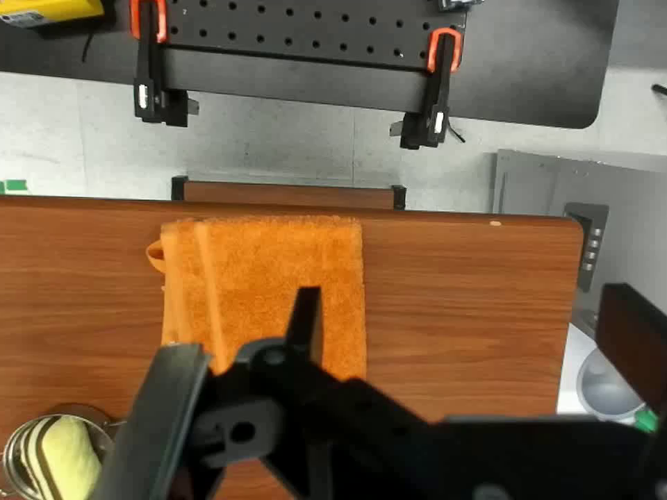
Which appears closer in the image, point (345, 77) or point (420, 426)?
point (420, 426)

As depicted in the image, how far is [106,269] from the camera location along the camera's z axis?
1.551ft

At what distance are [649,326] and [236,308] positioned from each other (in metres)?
0.379

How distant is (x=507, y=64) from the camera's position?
20.23 inches

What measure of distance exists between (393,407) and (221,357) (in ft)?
1.339

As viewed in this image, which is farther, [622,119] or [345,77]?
[622,119]

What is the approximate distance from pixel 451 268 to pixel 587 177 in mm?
438

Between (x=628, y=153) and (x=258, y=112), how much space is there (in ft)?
2.878

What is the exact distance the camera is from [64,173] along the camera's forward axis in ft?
3.870

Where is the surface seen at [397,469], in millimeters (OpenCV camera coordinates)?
(10, 33, 75)

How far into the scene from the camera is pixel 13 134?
3.792 ft

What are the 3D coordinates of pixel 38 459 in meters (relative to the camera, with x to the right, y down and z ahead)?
(-0.253, 0.181, 0.462)

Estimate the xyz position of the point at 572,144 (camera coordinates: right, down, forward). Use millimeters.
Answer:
(580, -256, 1195)

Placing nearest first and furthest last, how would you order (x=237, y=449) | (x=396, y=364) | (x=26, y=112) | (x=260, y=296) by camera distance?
(x=237, y=449) < (x=260, y=296) < (x=396, y=364) < (x=26, y=112)

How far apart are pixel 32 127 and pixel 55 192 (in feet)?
0.466

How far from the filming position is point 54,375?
1.628ft

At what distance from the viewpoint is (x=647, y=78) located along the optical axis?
1.154 m

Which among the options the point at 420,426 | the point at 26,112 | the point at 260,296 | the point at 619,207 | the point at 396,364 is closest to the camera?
the point at 420,426

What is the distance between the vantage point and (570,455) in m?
0.084

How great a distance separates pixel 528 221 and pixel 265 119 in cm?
80.9

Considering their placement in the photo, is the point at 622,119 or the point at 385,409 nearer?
the point at 385,409

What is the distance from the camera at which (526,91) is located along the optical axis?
52.1 centimetres

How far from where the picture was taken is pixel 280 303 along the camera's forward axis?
0.465 metres
